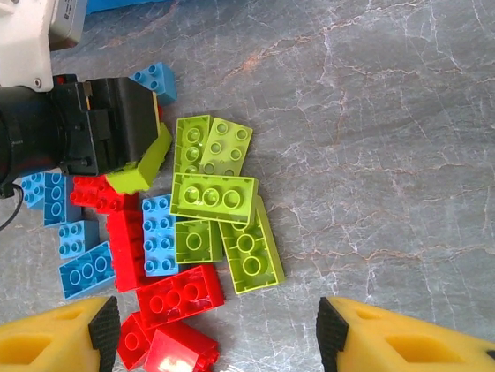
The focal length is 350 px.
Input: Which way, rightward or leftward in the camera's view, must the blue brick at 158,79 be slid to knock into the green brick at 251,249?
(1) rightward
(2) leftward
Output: 1
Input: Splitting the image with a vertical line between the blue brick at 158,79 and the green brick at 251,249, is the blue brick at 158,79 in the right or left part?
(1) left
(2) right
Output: 1
